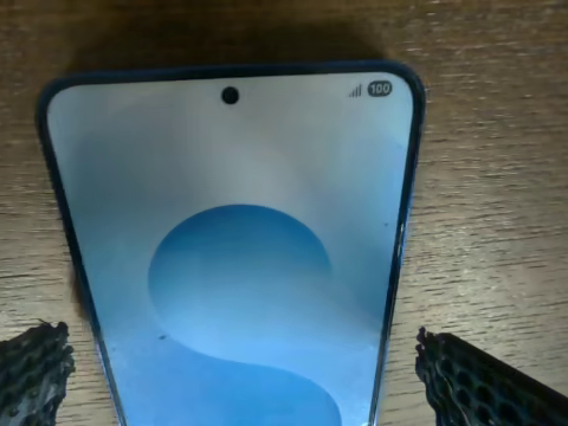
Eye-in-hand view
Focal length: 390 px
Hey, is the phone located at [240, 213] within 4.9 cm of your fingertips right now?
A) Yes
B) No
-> A
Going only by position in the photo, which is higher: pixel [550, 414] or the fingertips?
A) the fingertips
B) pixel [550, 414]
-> A
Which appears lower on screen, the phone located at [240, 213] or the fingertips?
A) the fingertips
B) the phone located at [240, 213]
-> A
